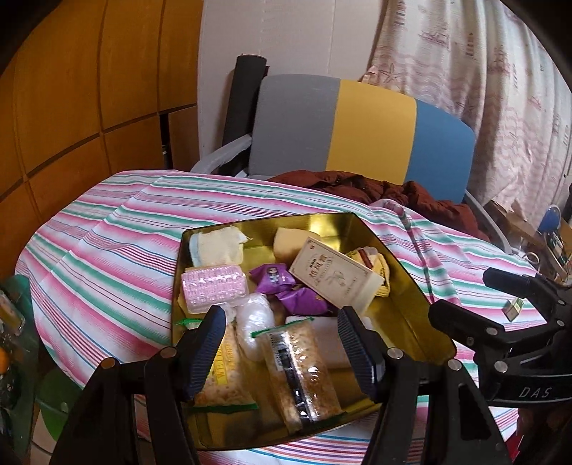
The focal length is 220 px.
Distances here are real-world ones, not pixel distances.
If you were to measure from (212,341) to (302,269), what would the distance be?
174mm

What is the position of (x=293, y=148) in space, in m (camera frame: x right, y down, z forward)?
(0.057, -0.470, 0.948)

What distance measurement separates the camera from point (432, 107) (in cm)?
69.4

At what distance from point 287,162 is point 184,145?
27.14 inches

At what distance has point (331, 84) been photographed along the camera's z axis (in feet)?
2.562

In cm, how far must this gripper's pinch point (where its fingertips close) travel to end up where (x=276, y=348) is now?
6.8

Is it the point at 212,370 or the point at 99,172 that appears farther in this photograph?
the point at 99,172

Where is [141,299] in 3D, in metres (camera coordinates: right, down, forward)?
(-0.192, 0.069, 0.253)

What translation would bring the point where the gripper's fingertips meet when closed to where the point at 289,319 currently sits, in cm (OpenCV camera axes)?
(0.9, 4.0, 9.7)

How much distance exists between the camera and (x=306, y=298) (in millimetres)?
233

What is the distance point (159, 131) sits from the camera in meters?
0.906

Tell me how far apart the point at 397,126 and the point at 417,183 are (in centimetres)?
28.9

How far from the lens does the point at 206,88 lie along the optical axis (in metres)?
1.073

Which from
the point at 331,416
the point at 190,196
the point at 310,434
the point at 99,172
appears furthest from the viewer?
the point at 99,172

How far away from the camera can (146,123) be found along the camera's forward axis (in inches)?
31.12

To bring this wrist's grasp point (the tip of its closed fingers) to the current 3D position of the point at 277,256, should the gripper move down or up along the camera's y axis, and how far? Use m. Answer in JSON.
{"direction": "up", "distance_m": 0.026}

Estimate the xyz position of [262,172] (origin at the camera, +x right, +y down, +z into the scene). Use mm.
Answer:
(-92, -384, 1043)

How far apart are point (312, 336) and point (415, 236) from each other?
1.124 ft

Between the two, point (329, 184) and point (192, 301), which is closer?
point (192, 301)

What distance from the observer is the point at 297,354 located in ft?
0.576

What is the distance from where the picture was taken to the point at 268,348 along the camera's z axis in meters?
0.177

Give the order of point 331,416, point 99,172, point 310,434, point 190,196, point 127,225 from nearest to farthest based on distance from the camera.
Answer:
point 310,434 < point 331,416 < point 127,225 < point 190,196 < point 99,172

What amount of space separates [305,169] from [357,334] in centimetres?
98.8

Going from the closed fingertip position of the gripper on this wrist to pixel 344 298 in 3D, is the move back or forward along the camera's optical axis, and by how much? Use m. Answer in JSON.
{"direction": "forward", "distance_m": 0.083}

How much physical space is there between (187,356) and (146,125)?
1.150 metres

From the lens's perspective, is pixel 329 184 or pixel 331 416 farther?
pixel 329 184

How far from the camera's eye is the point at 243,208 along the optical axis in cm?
43.9
